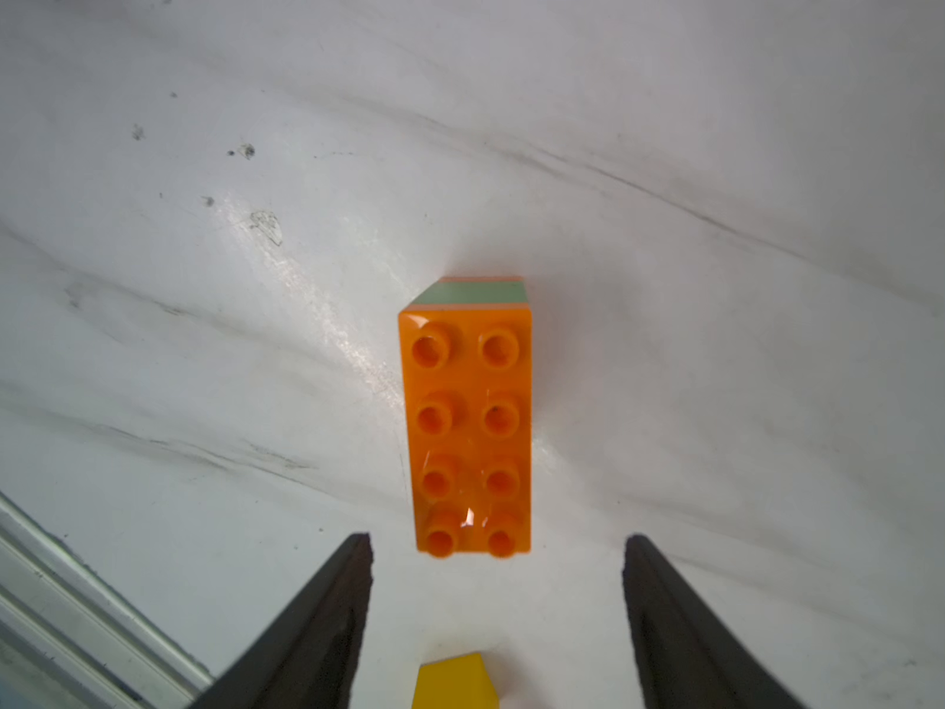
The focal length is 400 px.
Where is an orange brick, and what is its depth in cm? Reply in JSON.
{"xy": [468, 323], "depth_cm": 9.1}
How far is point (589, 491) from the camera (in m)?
0.169
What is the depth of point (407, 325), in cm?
9.2
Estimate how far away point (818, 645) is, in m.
0.186
